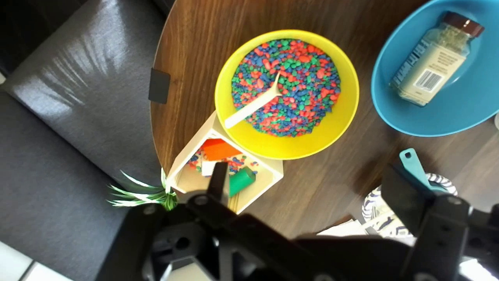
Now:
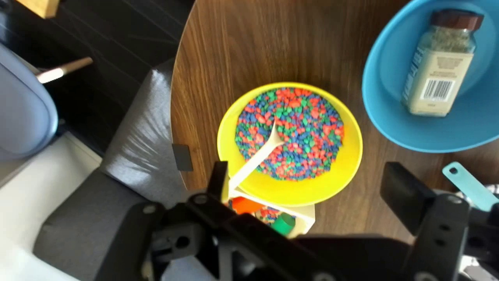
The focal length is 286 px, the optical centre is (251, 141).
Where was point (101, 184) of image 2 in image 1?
[2, 105]
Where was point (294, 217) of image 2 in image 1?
[255, 173]
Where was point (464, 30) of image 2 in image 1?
[468, 35]
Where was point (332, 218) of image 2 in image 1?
[288, 181]
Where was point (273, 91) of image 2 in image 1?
[288, 41]
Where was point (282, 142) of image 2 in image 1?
[280, 94]
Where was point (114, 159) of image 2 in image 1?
[27, 80]
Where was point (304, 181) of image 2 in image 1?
[283, 138]
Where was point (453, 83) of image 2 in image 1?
[442, 78]
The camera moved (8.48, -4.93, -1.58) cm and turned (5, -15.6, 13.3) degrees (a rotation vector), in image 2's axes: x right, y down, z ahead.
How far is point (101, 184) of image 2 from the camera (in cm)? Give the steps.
Match in image 1: (2, 105)
Lens distortion: small
Corrected for the turn = (2, 105) rotated by (-5, 15.6, -13.3) degrees = (116, 174)
Disparity in x = 116 - 101 = 15 px
Pixels from centre = 116 - 251 = -135 px
Depth = (focal length * move right - pixels from centre * move ahead) / disparity = (286 * 8.48 - (-135) * (-1.58)) / 15 = (2425.28 - 213.3) / 15 = 2211.98 / 15 = 147.5 cm
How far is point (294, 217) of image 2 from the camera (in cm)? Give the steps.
Match in image 1: (255, 173)
Lens distortion: small
Corrected for the turn = (255, 173) rotated by (-5, 15.6, -13.3) degrees = (346, 189)
Disparity in x = 346 - 294 = 52 px
Pixels from centre = 346 - 251 = 95 px
Depth = (focal length * move right - pixels from centre * move ahead) / disparity = (286 * 8.48 - 95 * (-1.58)) / 52 = (2425.28 - (-150.1)) / 52 = 2575.38 / 52 = 49.5 cm
